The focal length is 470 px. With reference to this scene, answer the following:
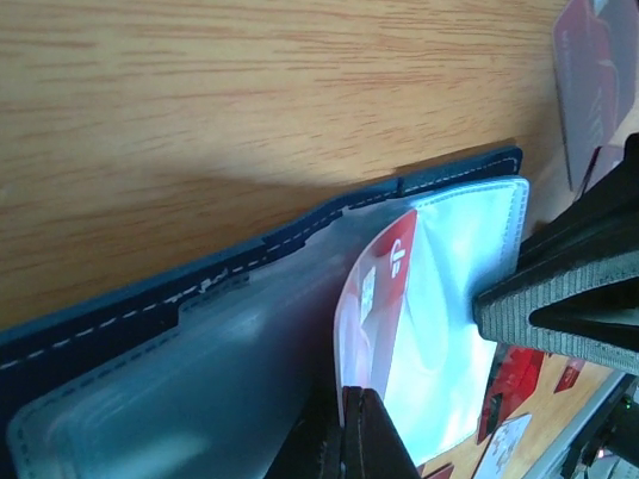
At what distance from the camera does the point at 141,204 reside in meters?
0.073

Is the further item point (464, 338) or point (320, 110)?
point (464, 338)

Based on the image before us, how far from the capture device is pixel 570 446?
43.7 cm

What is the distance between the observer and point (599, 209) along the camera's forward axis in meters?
0.142

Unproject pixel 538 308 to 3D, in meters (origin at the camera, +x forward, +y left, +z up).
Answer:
(0.136, -0.066, -0.021)

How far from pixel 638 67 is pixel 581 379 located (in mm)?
263

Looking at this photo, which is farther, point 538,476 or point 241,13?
point 538,476

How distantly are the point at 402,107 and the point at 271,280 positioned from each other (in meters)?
0.048

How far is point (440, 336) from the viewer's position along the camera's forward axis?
0.139m

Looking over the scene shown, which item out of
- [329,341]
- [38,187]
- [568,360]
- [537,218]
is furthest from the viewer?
[568,360]

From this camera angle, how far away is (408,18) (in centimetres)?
9.5

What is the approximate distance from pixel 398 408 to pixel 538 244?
0.222ft

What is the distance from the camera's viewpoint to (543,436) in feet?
1.136

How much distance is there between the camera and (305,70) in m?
0.084

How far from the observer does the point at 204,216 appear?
3.20 inches

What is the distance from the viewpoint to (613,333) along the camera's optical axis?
14.4 centimetres

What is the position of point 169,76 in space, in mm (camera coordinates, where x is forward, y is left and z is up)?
(69, 22, 24)

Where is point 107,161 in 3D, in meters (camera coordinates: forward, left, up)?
(0.068, 0.030, 0.011)

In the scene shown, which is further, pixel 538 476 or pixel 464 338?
pixel 538 476

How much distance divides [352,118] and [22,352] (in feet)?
0.230

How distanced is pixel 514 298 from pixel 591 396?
1.260 feet

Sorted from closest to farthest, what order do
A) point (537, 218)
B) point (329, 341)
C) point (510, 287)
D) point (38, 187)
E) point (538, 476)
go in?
point (38, 187) → point (329, 341) → point (510, 287) → point (537, 218) → point (538, 476)

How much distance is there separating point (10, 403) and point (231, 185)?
4.7 centimetres
